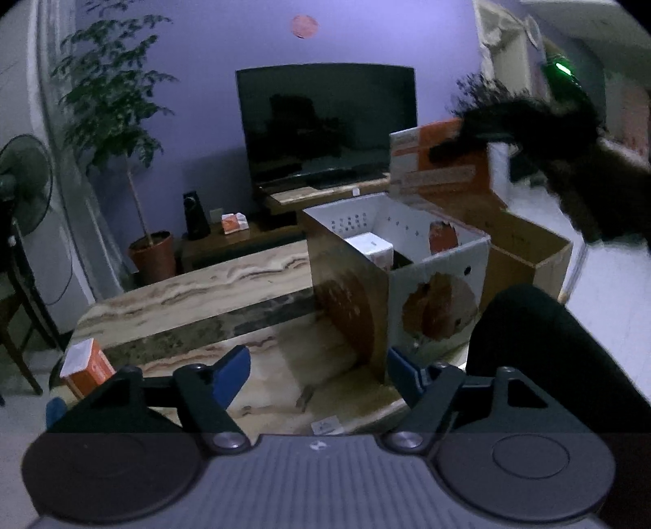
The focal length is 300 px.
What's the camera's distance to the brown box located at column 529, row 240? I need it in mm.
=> 643mm
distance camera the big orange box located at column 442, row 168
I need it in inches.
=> 10.4in
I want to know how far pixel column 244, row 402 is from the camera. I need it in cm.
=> 47.9cm
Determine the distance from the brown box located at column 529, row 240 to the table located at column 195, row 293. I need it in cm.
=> 92.4cm
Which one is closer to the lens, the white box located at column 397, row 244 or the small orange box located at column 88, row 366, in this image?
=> the small orange box
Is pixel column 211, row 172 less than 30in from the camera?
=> no
